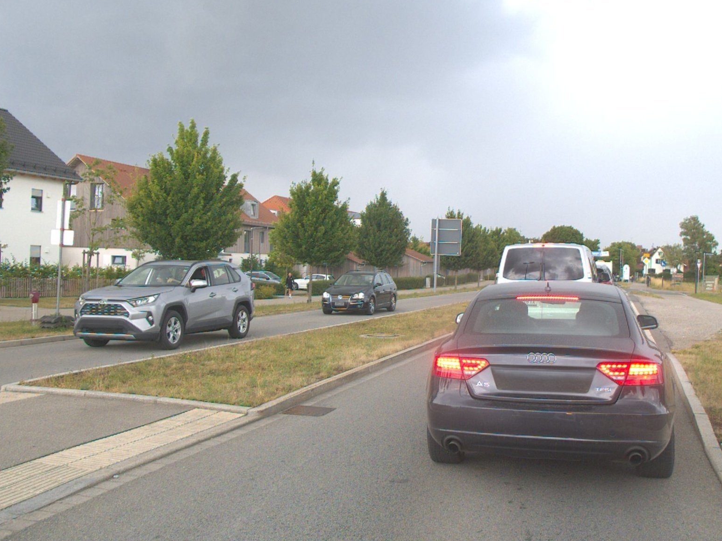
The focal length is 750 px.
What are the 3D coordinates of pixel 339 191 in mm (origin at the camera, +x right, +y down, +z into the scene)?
(-1128, -4096, 40735)

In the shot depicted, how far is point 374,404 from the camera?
8634 mm

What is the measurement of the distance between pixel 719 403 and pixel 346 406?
4054 mm

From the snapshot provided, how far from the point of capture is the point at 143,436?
6.84 m

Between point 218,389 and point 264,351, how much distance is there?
13.3 feet

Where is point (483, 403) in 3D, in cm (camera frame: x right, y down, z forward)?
(82, 86, 506)

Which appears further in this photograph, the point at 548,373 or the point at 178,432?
the point at 178,432

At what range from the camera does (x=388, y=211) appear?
5131 centimetres

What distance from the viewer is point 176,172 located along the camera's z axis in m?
27.5

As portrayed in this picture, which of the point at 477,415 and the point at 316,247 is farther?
the point at 316,247

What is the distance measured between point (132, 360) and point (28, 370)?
1710 millimetres

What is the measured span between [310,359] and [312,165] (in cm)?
2925

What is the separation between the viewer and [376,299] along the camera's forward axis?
26.1m

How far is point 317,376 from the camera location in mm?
10102

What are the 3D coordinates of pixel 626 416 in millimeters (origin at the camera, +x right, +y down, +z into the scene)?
(1688, 885, 4781)

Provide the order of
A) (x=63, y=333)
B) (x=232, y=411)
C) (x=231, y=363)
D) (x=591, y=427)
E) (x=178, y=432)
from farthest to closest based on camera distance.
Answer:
(x=63, y=333) > (x=231, y=363) > (x=232, y=411) > (x=178, y=432) > (x=591, y=427)

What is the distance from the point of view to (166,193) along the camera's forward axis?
1110 inches

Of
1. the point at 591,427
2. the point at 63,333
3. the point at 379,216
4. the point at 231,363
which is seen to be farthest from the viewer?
the point at 379,216

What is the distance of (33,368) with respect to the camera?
37.8 ft

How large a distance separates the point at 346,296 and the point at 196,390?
54.5 feet

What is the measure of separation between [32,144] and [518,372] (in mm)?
43621

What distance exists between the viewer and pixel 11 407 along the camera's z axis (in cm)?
807

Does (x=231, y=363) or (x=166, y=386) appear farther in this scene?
(x=231, y=363)
